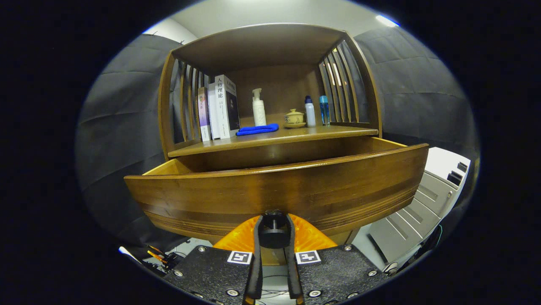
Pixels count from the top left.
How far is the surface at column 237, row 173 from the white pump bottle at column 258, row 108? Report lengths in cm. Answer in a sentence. The segment joining the surface at column 237, row 173 and the white pump bottle at column 258, row 108 has a length of 40.1cm.
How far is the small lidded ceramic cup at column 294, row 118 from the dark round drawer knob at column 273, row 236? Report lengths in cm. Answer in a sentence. The segment joining the small lidded ceramic cup at column 294, row 118 and the dark round drawer knob at column 273, row 236 has a length of 44.2cm.
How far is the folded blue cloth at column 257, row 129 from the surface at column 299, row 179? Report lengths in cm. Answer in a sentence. The segment joining the folded blue cloth at column 257, row 129 and the surface at column 299, row 179 has a length of 35.2cm.
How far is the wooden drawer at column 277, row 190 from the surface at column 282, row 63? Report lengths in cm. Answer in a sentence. The segment joining the wooden drawer at column 277, row 190 and the surface at column 282, row 63 has a length of 63.5cm.
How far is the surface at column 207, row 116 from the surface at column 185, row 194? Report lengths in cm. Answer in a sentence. The segment joining the surface at column 207, row 116 and the surface at column 185, row 194 has a length of 38.4cm.
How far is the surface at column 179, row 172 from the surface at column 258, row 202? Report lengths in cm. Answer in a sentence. The segment joining the surface at column 179, row 172 and the surface at column 258, row 202 has a length of 25.0cm.
